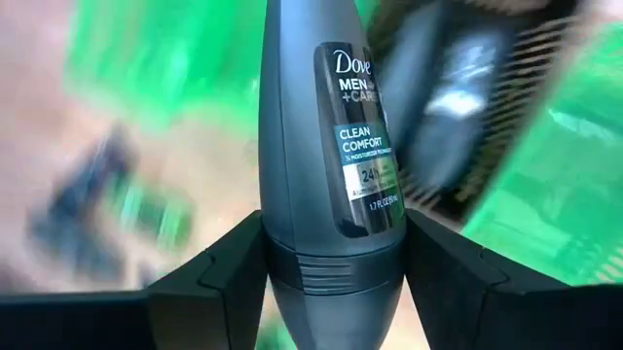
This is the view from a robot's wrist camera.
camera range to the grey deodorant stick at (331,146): 8 centimeters.
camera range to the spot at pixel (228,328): 6 centimeters.
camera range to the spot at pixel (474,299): 6 centimeters.
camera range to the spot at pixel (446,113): 19 centimeters.
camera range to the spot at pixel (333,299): 8 centimeters.
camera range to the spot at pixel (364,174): 8 centimeters.
